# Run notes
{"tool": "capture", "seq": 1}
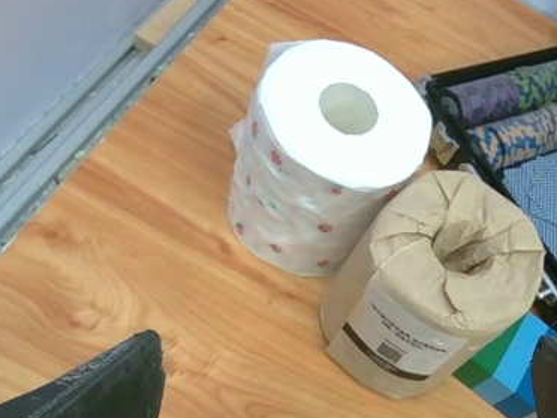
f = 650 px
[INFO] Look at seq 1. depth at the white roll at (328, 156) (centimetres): 36.4
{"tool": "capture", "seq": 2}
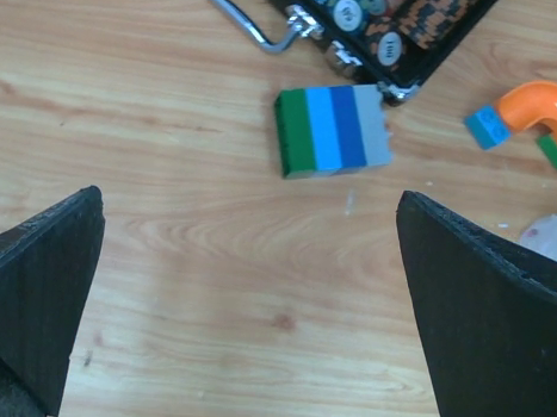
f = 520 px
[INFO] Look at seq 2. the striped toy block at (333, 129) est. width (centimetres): 8.3
